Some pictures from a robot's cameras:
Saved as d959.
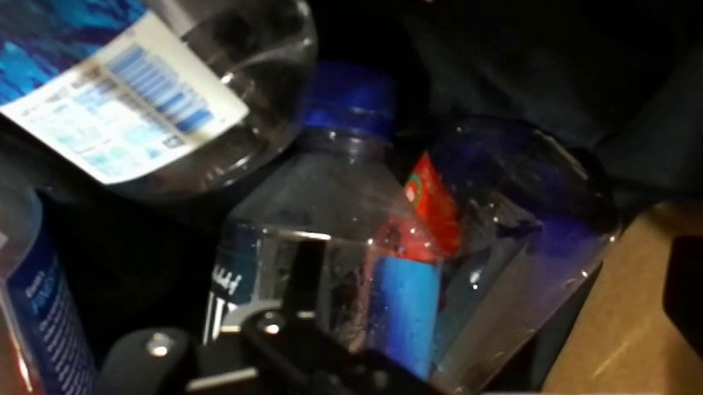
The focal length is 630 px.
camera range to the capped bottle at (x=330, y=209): 171 mm.
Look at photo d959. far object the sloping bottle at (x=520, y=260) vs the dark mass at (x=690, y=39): The sloping bottle.
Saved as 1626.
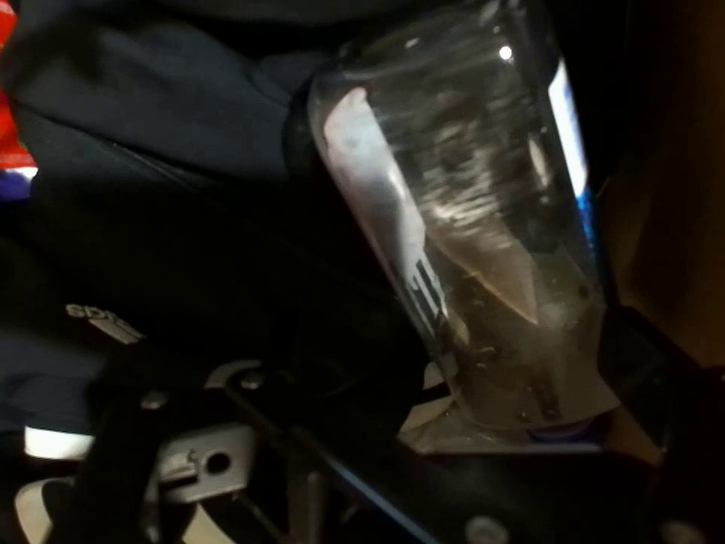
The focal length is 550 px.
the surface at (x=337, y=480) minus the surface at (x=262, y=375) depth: -32 mm.
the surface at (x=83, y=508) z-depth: 80 mm.
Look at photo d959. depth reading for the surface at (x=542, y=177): 212 mm.
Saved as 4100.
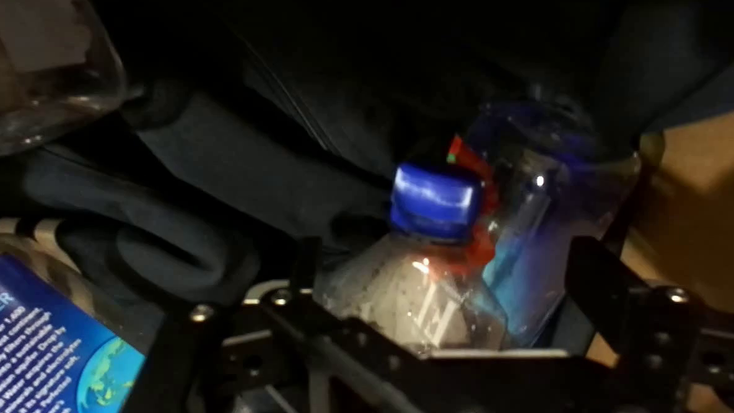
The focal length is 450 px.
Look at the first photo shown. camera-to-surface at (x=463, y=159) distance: 211 mm.
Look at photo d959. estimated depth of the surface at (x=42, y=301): 166 mm.
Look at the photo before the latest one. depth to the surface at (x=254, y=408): 106 mm.
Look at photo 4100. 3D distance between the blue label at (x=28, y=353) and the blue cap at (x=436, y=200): 154 mm.
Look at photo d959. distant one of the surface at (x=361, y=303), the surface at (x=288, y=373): The surface at (x=361, y=303).
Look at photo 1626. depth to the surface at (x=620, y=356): 151 mm.
